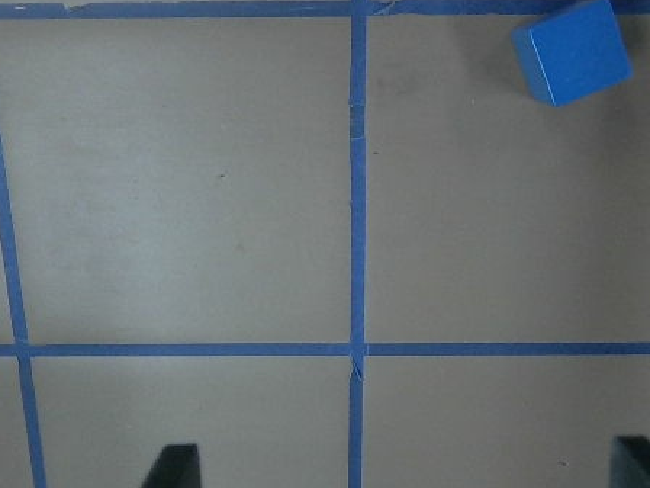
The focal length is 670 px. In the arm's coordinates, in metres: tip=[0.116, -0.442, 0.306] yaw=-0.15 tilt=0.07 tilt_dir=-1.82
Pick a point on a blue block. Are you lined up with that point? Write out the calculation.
Blue block: pixel (572, 55)
Going straight down, the gripper lands at: (372, 213)
Gap right in the picture: about 0.117 m
Gap up in the picture: about 0.102 m
Picture right, in the arm's axes = (cos(yaw), sin(yaw)) = (cos(-0.15), sin(-0.15)) = (0.989, -0.149)
Picture up, in the arm's axes = (-sin(yaw), cos(yaw)) = (0.149, 0.989)
Move = gap right * picture right + gap up * picture up = 0.117 * (0.989, -0.149) + 0.102 * (0.149, 0.989) = (0.131, 0.083) m
Target = tip + move = (0.116, -0.442) + (0.131, 0.083) = (0.247, -0.359) m
Distance to move = sqrt(0.131^2 + 0.083^2) = 0.155 m
Lined up (within 0.02 m)? 0.155 >= 0.02, so no
